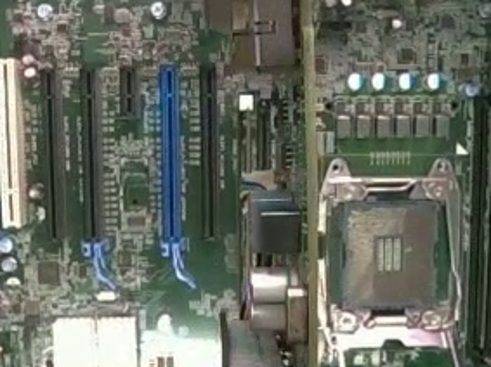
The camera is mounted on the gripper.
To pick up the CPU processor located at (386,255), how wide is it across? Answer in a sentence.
The real width of the CPU processor located at (386,255) is roughly 62 mm.
